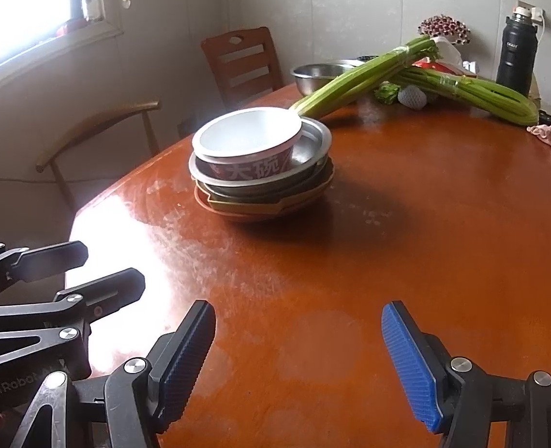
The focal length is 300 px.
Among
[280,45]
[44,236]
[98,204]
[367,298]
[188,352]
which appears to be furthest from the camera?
[280,45]

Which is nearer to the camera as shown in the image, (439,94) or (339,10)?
(439,94)

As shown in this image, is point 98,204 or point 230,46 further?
point 230,46

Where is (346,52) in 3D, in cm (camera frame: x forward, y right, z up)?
(112.0, 29.2, 74.5)

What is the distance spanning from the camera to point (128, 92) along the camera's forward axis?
98.8 cm

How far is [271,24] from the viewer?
1194 mm

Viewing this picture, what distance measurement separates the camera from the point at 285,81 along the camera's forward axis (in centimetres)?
136.6

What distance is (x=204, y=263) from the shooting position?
0.275m

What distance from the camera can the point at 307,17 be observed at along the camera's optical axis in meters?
1.096

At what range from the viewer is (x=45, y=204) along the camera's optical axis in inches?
31.20

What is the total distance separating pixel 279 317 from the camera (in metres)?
0.224

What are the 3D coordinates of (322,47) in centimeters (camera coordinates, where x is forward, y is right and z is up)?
(115.6, 19.6, 79.1)

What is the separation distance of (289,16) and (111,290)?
140.5 cm

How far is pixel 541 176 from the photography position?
33.8 centimetres

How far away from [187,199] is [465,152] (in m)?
0.420

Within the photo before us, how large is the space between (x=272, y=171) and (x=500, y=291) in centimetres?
23.5

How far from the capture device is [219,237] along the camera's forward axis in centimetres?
30.0

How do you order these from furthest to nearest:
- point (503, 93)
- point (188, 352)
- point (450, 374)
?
point (503, 93)
point (188, 352)
point (450, 374)

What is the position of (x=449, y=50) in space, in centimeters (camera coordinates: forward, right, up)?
(56.0, 42.2, 43.9)

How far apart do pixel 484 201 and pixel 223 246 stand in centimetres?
31.3

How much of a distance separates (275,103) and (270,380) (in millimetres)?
570

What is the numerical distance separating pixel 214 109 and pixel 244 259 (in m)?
1.350

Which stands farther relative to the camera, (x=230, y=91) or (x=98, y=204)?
(x=230, y=91)
